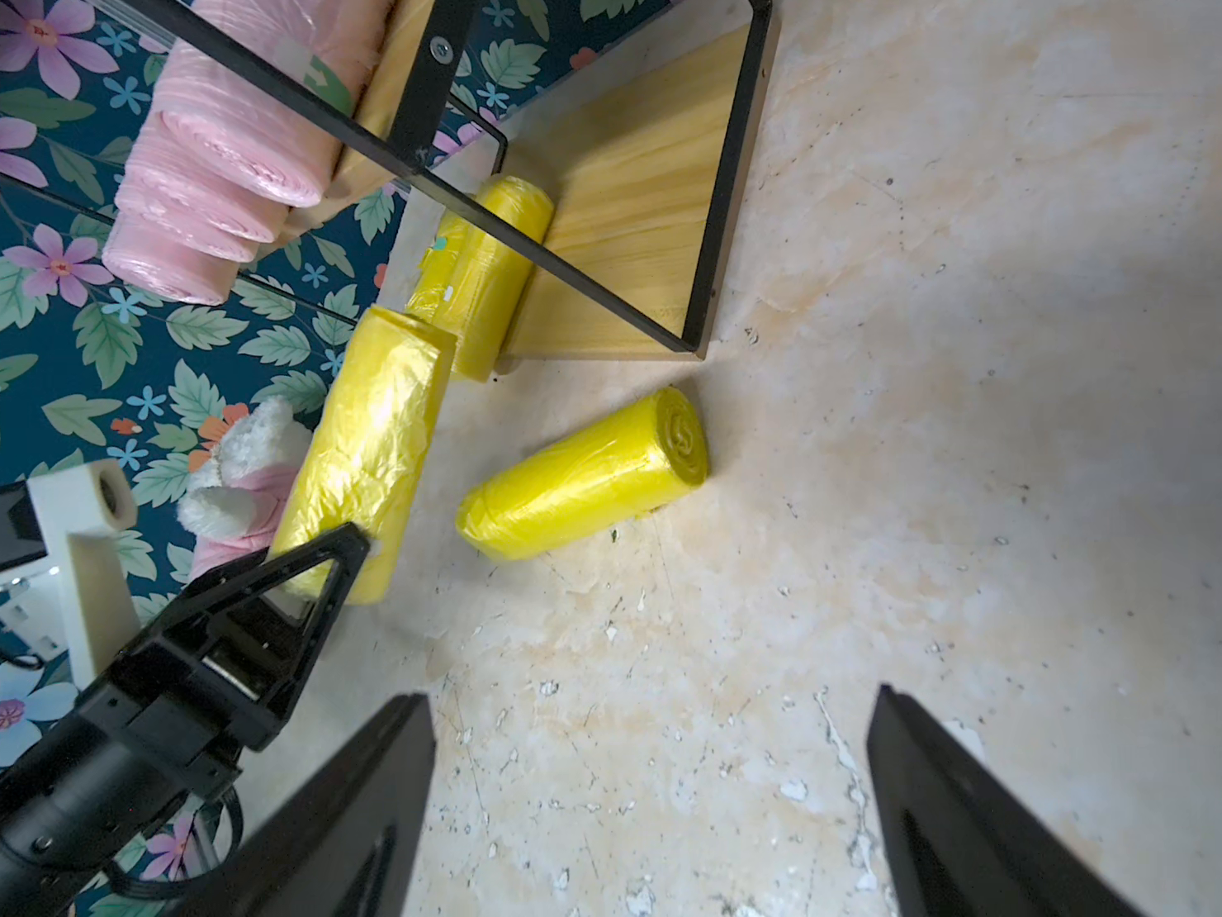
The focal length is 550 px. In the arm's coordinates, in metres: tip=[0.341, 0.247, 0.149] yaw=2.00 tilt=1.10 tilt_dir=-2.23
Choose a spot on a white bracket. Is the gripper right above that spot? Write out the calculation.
White bracket: at (82, 527)
Going straight down, the gripper lands at: (913, 715)
Gap right in the picture ~ -0.236 m
Gap up in the picture ~ 0.057 m
Picture right, in the arm's axes = (cos(yaw), sin(yaw)) = (cos(2.00), sin(2.00)) = (-0.416, 0.909)
Picture up, in the arm's axes = (-sin(yaw), cos(yaw)) = (-0.909, -0.416)
Move = gap right * picture right + gap up * picture up = -0.236 * (-0.416, 0.909) + 0.057 * (-0.909, -0.416) = (0.046, -0.238) m
Target = tip + move = (0.341, 0.247) + (0.046, -0.238) = (0.387, 0.009) m
Distance to move = sqrt(0.046**2 + (-0.238)**2) = 0.242 m
Lined up (within 0.02 m)? 0.242 >= 0.02, so no
